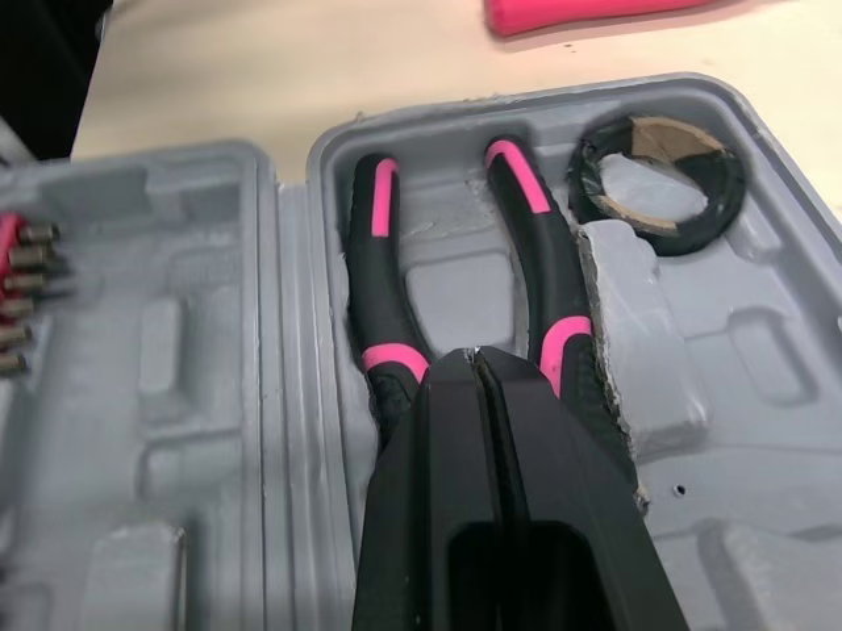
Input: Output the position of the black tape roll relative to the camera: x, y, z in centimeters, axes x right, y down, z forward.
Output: [7.3, -5.0, 14.8]
